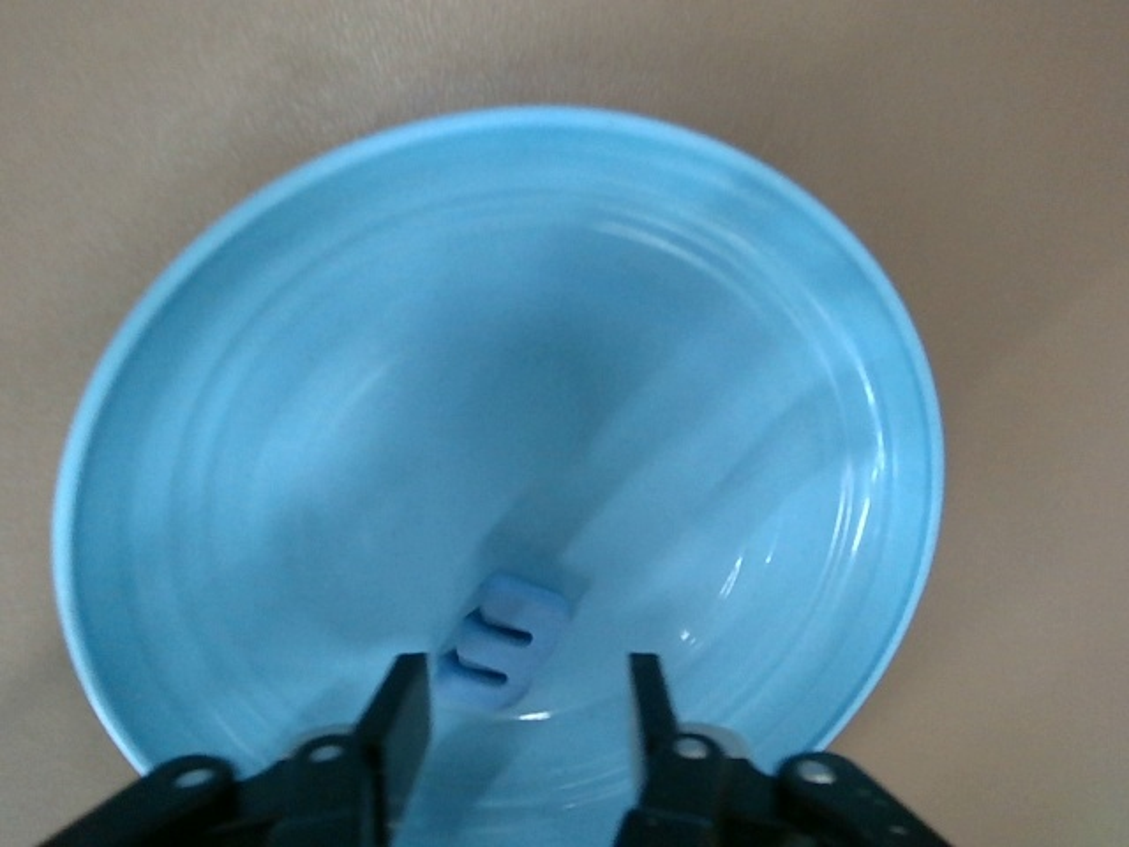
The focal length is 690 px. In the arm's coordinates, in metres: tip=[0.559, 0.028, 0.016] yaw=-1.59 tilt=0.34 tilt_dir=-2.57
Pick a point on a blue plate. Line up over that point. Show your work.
Blue plate: pixel (567, 352)
Going straight down, the gripper lands at: (519, 651)
Offset right in the image ≈ 0.015 m
Offset up in the image ≈ 0.077 m
Image right, in the arm's axes = (cos(yaw), sin(yaw)) = (cos(-1.59), sin(-1.59)) = (-0.019, -1.000)
Image up, in the arm's axes = (-sin(yaw), cos(yaw)) = (1.000, -0.019)
Move = offset right * image right + offset up * image up = 0.015 * (-0.019, -1.000) + 0.077 * (1.000, -0.019) = (0.077, -0.016) m
Target = tip + move = (0.559, 0.028) + (0.077, -0.016) = (0.636, 0.012) m
Length of the move = sqrt(0.077^2 + (-0.016)^2) = 0.079 m
Lined up to begin with (within 0.02 m)? 0.079 >= 0.02, so no
